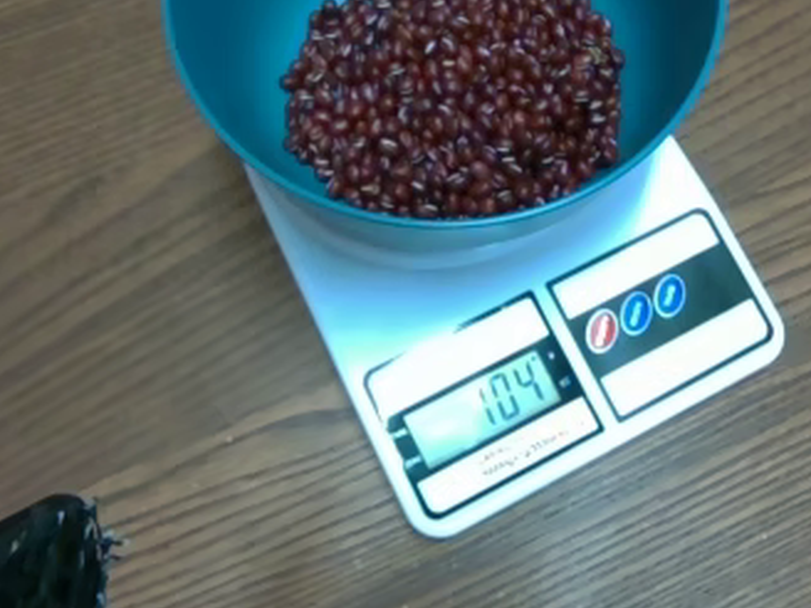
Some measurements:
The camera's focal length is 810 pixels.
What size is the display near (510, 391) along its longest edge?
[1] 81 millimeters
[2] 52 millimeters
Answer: 2
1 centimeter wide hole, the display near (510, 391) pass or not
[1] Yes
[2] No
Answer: 2
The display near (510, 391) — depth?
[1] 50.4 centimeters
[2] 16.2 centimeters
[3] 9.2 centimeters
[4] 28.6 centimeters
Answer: 4
